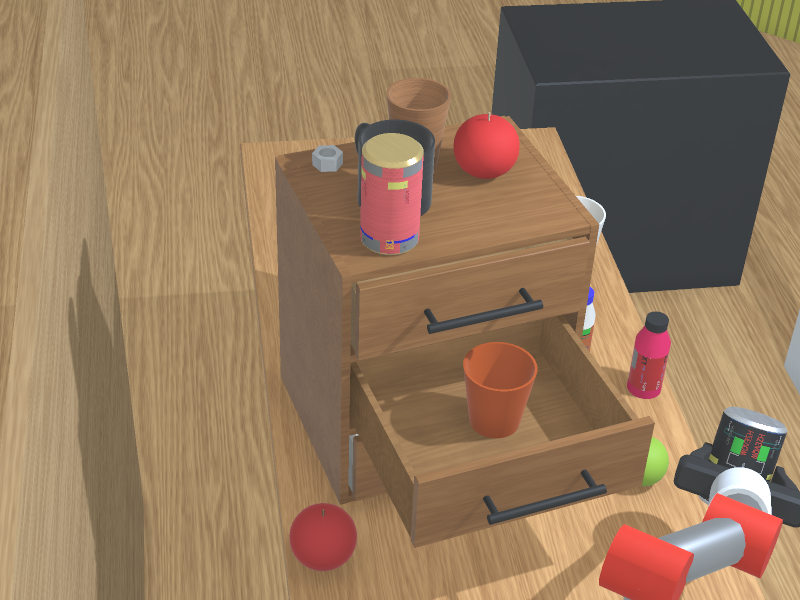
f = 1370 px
Tell me the distance between the can at (391, 193) and the bottle at (649, 357). No need to be exact. Reply in plain English.
=> Going straight from the can at (391, 193) to the bottle at (649, 357) covers 54cm.
Let me know the depth of pixel (86, 141). No need to be exact. Reply in plain English.
=> The estimated depth of pixel (86, 141) from the camera is 204cm.
what is distance of the cup at (502, 374) to the camera
No need to be exact. Reply in plain English.
=> The cup at (502, 374) appears at a camera distance of 164cm.
What's the depth of the bottle at (649, 357) in this frame? No need to be exact. Reply in plain English.
=> The z-distance from the camera to the bottle at (649, 357) is 183cm.
